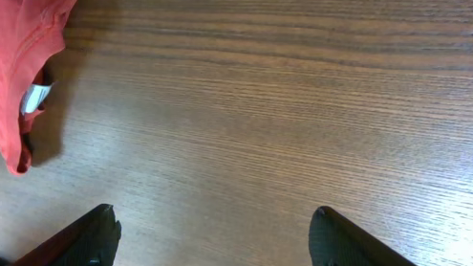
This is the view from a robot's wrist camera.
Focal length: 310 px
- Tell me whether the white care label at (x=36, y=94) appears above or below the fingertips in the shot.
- above
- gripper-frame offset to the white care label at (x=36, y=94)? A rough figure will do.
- left: 17 cm, down: 4 cm, forward: 21 cm
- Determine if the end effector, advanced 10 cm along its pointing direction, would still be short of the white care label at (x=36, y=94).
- yes
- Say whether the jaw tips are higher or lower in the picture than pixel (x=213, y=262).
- higher
